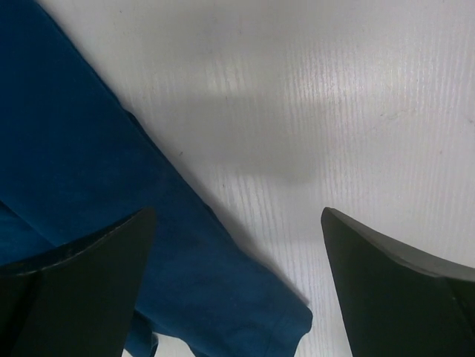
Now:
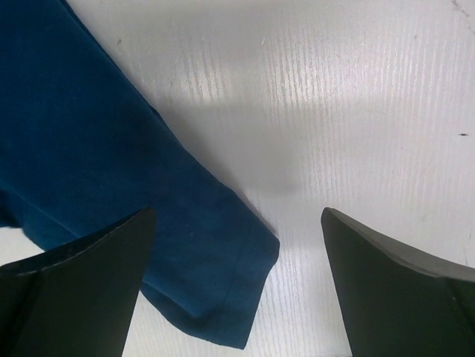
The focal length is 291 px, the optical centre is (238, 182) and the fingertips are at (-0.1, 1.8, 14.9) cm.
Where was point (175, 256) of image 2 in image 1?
[222, 324]
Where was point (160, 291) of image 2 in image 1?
[207, 352]
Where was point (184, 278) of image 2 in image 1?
[228, 342]
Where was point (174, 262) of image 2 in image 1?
[220, 328]
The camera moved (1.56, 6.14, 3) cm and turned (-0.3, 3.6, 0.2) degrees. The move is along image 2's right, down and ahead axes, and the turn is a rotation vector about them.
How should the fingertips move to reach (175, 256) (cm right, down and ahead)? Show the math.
Match in image 1: (222, 324)
Lens distortion: small
Corrected for the turn = (222, 324) rotated by (0.3, -3.6, -0.2) degrees = (204, 323)
Parallax in y = 323 − 256 = 67 px
Pixels from centre = 323 − 182 = 141 px
Depth = (focal length × move down − pixels from centre × move ahead) / parallax = (291 × 6.14 − 141 × 3) / 67 = (1786.74 − 423) / 67 = 1363.74 / 67 = 20.4 cm
Right of the camera = (x − centre x) × depth / focal length = (175 − 238) × 20.4 / 291 = -4.4 cm
Down from the camera = (y − centre y) × depth / focal length = (256 − 182) × 20.4 / 291 = 5.2 cm
From the fingertips = (right, down, depth) − fingertips = (-4.4, 5.2, 20.4) − (-0.1, 1.8, 14.9) = (-4.3, 3.4, 5.5) cm
Between the fingers? no
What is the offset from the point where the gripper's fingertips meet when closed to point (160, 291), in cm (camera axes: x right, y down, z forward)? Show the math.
Match in image 1: (207, 352)
Lens distortion: small
Corrected for the turn = (207, 352) rotated by (0.3, -3.6, -0.2) degrees = (189, 352)
Parallax in y = 352 − 291 = 61 px
Pixels from centre = 352 − 182 = 170 px
Depth = (focal length × move down − pixels from centre × move ahead) / parallax = (291 × 6.14 − 170 × 3) / 61 = (1786.74 − 510) / 61 = 1276.74 / 61 = 20.9 cm
Right of the camera = (x − centre x) × depth / focal length = (160 − 238) × 20.9 / 291 = -5.6 cm
Down from the camera = (y − centre y) × depth / focal length = (291 − 182) × 20.9 / 291 = 7.8 cm
From the fingertips = (right, down, depth) − fingertips = (-5.6, 7.8, 20.9) − (-0.1, 1.8, 14.9) = (-5.5, 6.0, 6.0) cm
Between the fingers? no
